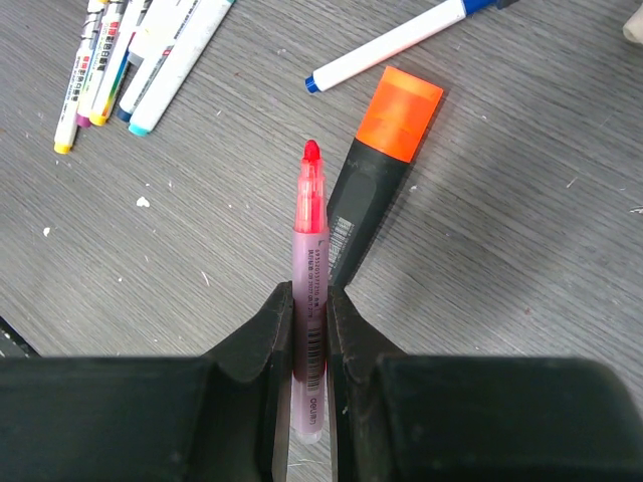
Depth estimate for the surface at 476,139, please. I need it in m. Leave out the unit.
0.168
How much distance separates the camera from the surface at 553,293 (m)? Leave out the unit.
0.168
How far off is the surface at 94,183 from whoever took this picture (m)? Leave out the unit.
0.267
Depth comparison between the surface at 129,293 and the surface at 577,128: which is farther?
surface at 129,293
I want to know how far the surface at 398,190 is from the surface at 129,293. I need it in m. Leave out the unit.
0.202
